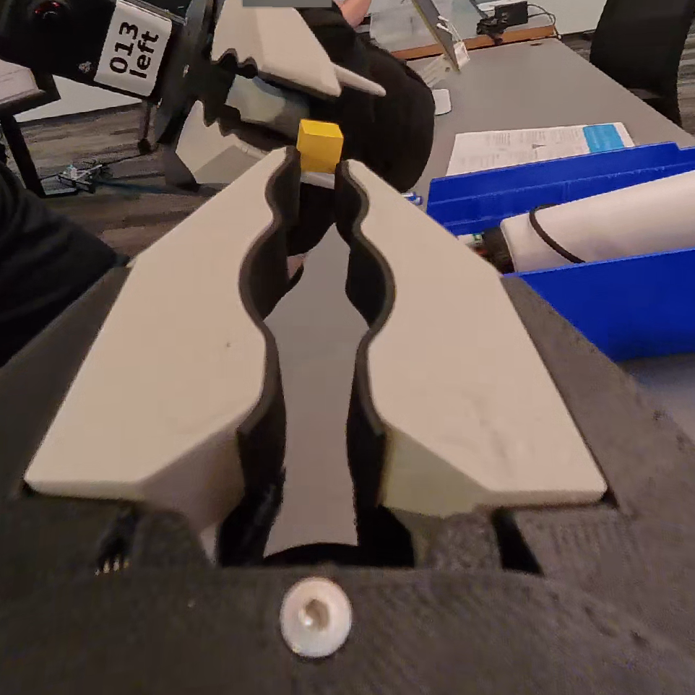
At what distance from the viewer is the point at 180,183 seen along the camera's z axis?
0.21 metres

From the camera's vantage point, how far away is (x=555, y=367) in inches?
3.26

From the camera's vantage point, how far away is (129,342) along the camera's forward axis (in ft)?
0.27

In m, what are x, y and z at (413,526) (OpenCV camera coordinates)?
(0.008, 0.021, 0.082)

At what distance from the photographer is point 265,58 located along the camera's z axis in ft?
0.51

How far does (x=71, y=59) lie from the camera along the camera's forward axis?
0.23 m

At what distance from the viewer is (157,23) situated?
9.55 inches

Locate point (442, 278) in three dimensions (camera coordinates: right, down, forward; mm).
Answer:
(15, -12, 94)

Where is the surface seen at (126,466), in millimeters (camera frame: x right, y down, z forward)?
(-25, 12, 69)

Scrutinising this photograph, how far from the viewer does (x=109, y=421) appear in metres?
0.07

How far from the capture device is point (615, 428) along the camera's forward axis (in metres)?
0.08

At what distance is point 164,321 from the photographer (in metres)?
0.09

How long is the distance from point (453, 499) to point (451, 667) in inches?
0.76
